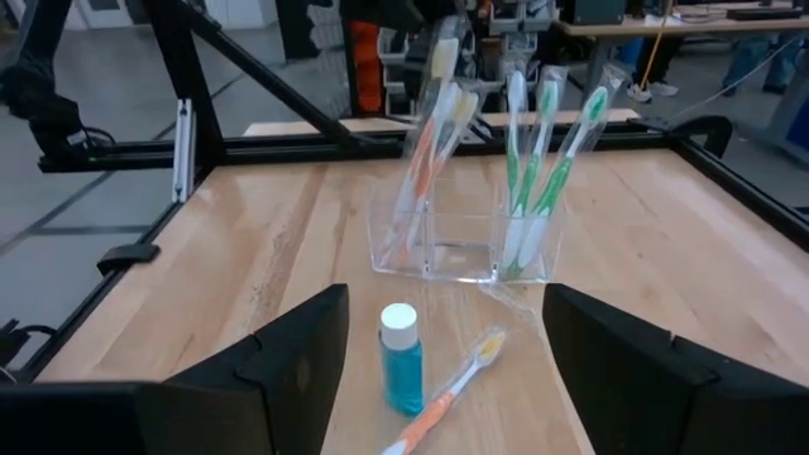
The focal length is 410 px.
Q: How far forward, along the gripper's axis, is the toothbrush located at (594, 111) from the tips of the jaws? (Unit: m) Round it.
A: 0.26
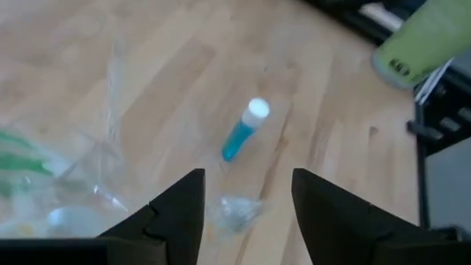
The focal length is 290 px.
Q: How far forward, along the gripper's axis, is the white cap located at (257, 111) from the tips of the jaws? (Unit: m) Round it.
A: 0.18
